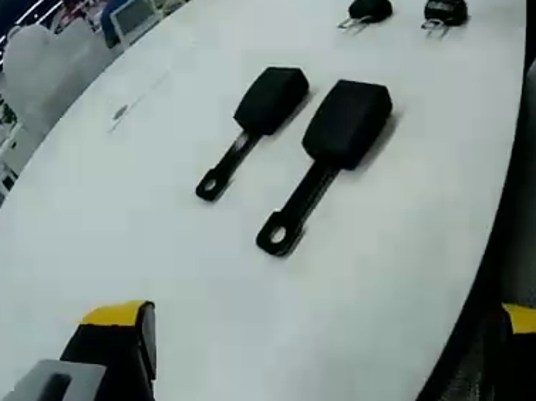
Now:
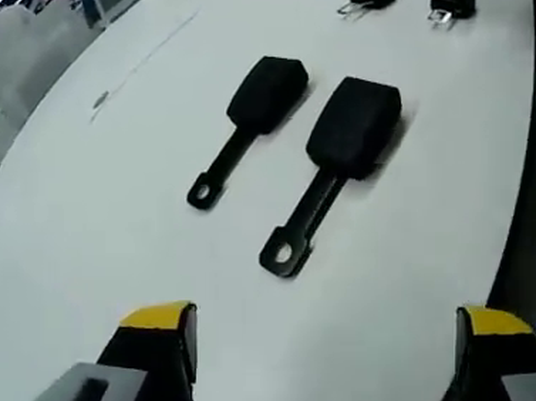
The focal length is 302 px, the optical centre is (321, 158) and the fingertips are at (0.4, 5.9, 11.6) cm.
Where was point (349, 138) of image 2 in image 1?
[342, 132]
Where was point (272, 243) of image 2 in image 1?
[268, 226]
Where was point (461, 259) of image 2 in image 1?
[447, 241]
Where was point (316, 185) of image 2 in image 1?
[311, 175]
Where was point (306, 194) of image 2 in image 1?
[302, 183]
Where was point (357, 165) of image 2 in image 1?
[348, 154]
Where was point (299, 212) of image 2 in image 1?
[294, 199]
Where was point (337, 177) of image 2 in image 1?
[331, 167]
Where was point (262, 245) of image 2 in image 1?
[259, 228]
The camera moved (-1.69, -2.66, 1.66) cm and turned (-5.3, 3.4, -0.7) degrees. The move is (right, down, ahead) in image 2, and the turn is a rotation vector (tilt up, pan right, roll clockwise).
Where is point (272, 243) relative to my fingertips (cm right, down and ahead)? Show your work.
Same point in image 1: (268, 226)
Lens distortion: small
Without the rotation = (268, 226) rotated by (5.3, -3.4, 0.7) degrees = (250, 197)
Parallax in y = 197 − 243 = -46 px
Pixels from centre = 197 − 158 = 39 px
Depth = (focal length × move down − pixels from centre × move ahead) ÷ parallax = (302 × (-2.66) − 39 × 1.66) ÷ (-46) = (-803.32 − 64.74) ÷ (-46) = -868.06 ÷ (-46) = 18.9 cm
Right of the camera ≈ -3.2 cm
Down from the camera ≈ 5.6 cm
From the fingertips = (right, down, depth) − fingertips = (-3.2, 5.6, 18.9) − (0.4, 5.9, 11.6) = (-3.6, -0.3, 7.3) cm
Between the fingers? no
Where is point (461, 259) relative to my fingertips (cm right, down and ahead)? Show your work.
Same point in image 1: (447, 241)
Lens distortion: too large to triangulate
Depth ≈ 16.1 cm
Right of the camera ≈ 8.5 cm
Down from the camera ≈ 6.1 cm
From the fingertips = (right, down, depth) − fingertips = (8.5, 6.1, 16.1) − (0.4, 5.9, 11.6) = (8.1, 0.2, 4.5) cm
Between the fingers? no
